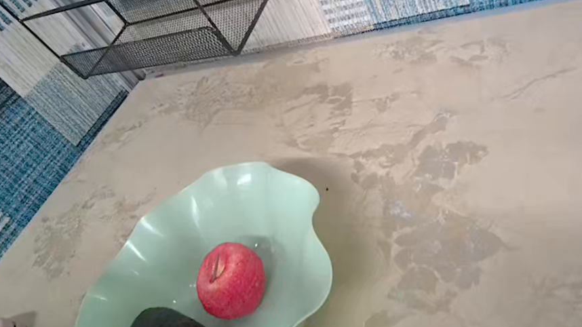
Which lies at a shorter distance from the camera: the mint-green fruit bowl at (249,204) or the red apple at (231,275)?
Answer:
red apple
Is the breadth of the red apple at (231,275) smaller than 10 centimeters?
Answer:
Yes.
